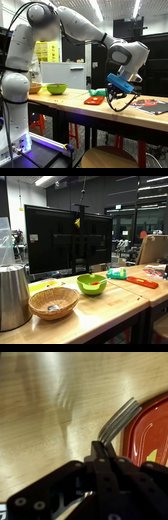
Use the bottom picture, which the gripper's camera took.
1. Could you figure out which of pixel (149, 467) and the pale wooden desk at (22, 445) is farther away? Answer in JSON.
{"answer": "pale wooden desk at (22, 445)"}
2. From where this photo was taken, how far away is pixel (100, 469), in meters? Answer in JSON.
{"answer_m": 0.117}
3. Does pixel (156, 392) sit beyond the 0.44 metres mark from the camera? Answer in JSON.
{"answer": false}
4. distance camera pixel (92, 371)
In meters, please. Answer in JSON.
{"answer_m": 0.179}
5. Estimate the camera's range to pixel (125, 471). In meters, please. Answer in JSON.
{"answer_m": 0.116}
